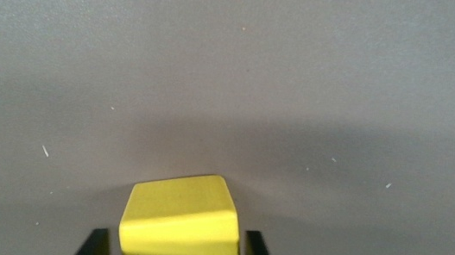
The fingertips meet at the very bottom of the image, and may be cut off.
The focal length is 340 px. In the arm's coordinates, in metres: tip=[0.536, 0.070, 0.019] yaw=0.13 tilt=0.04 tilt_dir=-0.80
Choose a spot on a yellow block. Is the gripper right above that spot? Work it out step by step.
Yellow block: at (179, 232)
Spot straight below the gripper: (179, 246)
Gap right in the image ~ 0.001 m
Gap up in the image ~ 0.020 m
Image right, in the arm's axes = (cos(yaw), sin(yaw)) = (cos(0.13), sin(0.13)) = (0.992, 0.130)
Image up, in the arm's axes = (-sin(yaw), cos(yaw)) = (-0.130, 0.992)
Move = gap right * image right + gap up * image up = 0.001 * (0.992, 0.130) + 0.020 * (-0.130, 0.992) = (-0.002, 0.020) m
New position = tip + move = (0.536, 0.070) + (-0.002, 0.020) = (0.534, 0.090) m
Distance to move = sqrt((-0.002)**2 + 0.020**2) = 0.02010 m
Lined up (within 0.02 m)? 0.02010 >= 0.02, so no
